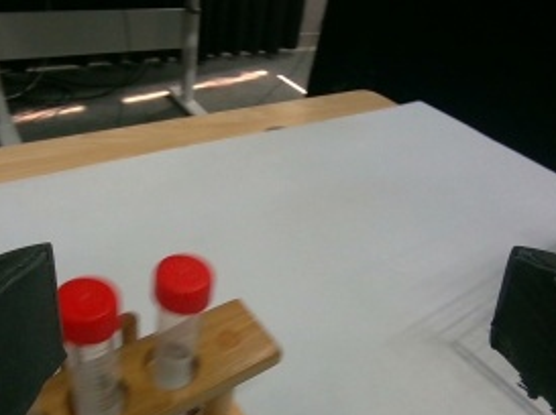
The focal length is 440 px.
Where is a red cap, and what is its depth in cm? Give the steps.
Location: (86, 293)
Endpoints: (88, 277), (88, 342)
Size in the image = 342 - 277 = 65 px
True size ≈ 2.1 cm
Distance from the camera = focal length * true size / size in the image = 440 * 2.1 / 65 = 14.2 cm
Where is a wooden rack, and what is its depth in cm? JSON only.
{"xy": [239, 350], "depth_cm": 18.6}
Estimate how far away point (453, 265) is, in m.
0.38
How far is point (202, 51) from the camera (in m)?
2.36
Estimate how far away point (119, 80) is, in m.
2.05
